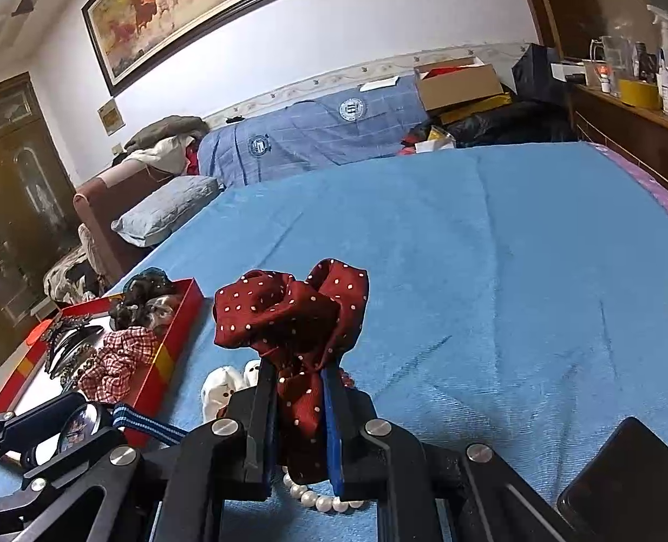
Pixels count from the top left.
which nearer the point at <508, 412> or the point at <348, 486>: The point at <348, 486>
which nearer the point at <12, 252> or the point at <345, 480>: The point at <345, 480>
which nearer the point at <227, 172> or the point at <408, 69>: The point at <408, 69>
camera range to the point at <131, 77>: 6.4 feet
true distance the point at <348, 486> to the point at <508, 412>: 0.5 feet
